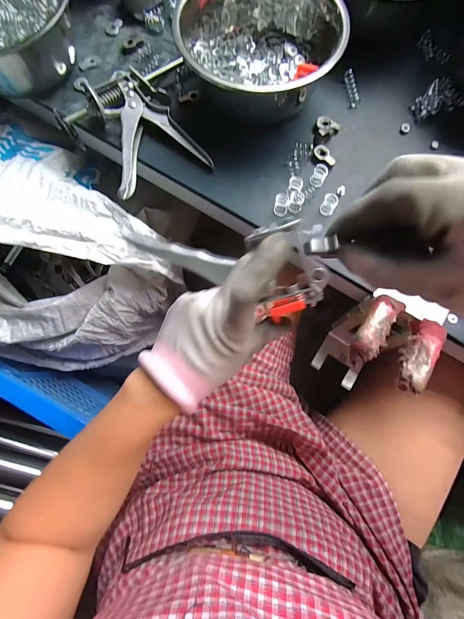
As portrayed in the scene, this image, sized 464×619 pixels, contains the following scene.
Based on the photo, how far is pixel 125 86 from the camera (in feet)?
1.146

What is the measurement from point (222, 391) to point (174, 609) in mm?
207

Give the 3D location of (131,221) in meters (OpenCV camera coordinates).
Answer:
(-0.129, -0.114, 0.377)

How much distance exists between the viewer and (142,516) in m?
0.330

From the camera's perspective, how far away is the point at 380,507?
0.338 metres

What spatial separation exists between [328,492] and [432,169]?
346mm

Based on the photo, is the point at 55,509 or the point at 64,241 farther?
the point at 64,241

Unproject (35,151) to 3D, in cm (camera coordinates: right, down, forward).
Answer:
(-25.8, -20.7, 38.3)

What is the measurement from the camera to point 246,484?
0.326m

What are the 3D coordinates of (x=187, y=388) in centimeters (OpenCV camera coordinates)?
(-3.3, 5.9, 21.9)

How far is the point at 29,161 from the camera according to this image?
0.367m

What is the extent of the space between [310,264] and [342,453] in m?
0.288

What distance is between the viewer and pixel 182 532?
0.281m

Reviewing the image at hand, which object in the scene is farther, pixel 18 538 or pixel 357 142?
pixel 357 142

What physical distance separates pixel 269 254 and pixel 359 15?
0.406 meters

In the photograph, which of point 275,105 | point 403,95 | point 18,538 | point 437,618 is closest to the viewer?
point 18,538

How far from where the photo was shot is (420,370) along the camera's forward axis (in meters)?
0.267

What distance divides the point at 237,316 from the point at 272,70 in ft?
1.139

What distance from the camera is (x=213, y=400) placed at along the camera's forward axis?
0.367 meters

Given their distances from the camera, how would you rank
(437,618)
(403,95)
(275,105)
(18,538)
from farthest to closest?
1. (437,618)
2. (403,95)
3. (275,105)
4. (18,538)

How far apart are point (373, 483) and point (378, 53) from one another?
0.538 m

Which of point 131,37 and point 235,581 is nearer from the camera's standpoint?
point 235,581

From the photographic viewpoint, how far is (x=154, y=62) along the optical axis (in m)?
0.380
